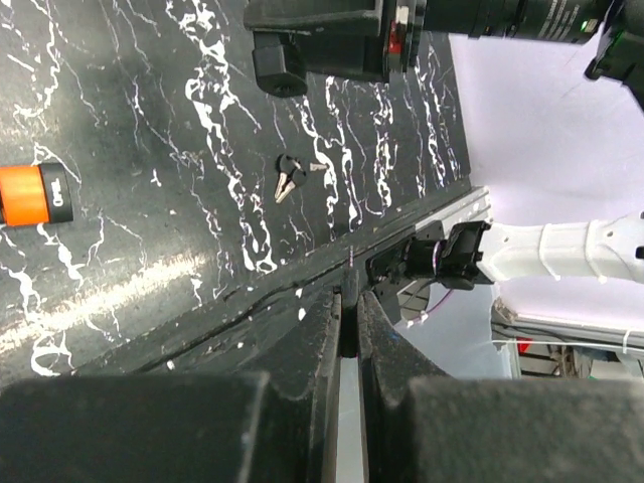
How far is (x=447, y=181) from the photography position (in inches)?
30.29

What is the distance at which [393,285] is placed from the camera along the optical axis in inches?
25.78

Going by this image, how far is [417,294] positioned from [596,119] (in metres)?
0.41

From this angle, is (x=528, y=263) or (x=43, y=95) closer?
(x=43, y=95)

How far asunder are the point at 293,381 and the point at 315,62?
0.889 ft

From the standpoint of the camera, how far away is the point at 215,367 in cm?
46.2

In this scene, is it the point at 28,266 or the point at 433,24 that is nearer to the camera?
the point at 433,24

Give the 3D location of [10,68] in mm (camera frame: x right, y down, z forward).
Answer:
(-232, -129, 342)

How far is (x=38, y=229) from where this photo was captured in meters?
0.35

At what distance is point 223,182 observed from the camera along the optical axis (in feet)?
1.53

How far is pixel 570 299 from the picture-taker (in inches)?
31.80

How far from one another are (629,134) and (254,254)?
60.7 centimetres

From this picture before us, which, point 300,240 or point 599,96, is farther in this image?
point 599,96

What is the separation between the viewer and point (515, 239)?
1.739 ft

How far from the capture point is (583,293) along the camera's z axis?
787mm

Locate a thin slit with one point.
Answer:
[349,298]

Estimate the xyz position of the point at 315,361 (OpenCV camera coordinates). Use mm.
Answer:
(-1, 23, 84)

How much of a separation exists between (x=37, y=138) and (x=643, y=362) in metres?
0.92
